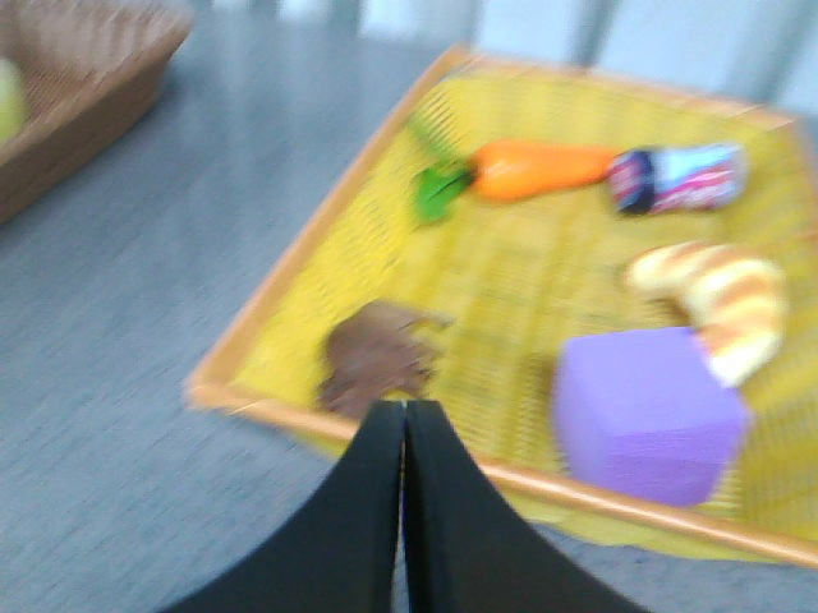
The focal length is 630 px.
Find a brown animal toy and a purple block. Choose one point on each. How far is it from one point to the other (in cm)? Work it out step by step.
Brown animal toy: at (376, 358), depth ≈ 31.3 cm
Purple block: at (648, 428), depth ≈ 25.5 cm
Offset in the image plane ≈ 11.4 cm
Depth offset = 31.3 − 25.5 = 5.8 cm
Total distance = √(offset in the image plane² + depth offset²) = √(11.4² + 5.8²) = 12.8 cm
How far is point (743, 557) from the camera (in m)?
0.248
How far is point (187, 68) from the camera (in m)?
0.595
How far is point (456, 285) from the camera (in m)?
0.404
